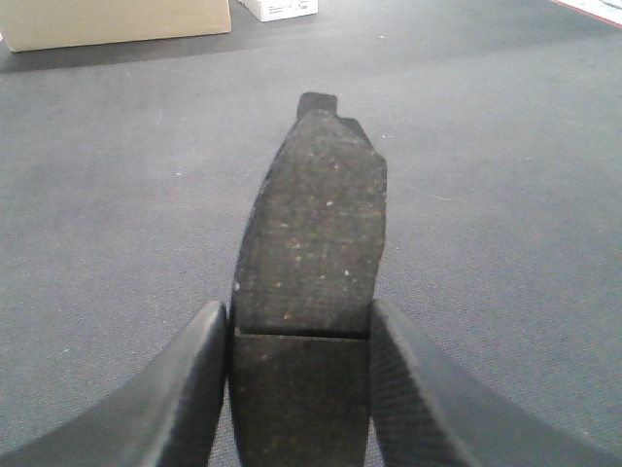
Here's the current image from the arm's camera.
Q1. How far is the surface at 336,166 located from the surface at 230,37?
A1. I'd say 98.5 cm.

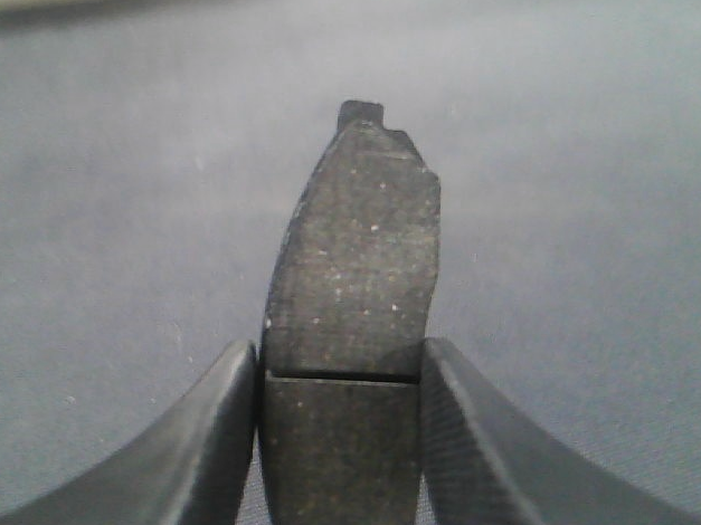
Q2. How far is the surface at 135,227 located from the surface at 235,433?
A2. I'd say 42.9 cm.

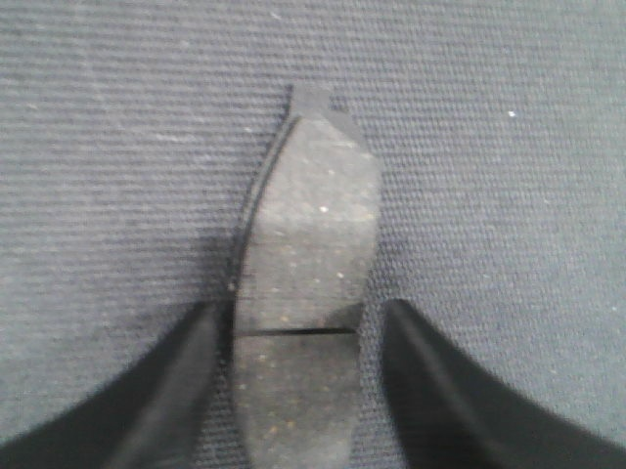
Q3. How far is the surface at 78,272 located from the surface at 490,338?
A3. I'd say 12.3 cm.

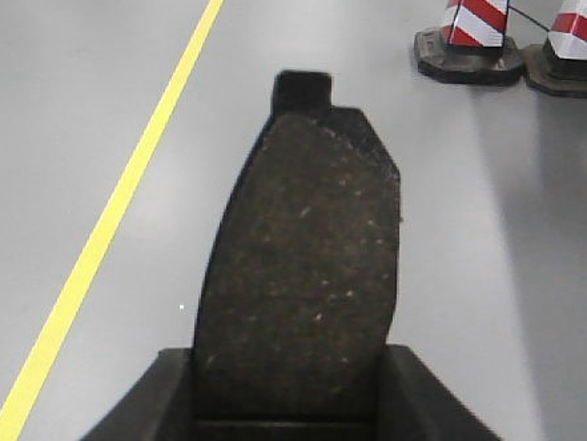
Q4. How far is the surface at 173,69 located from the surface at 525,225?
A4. I'd say 134.0 cm.

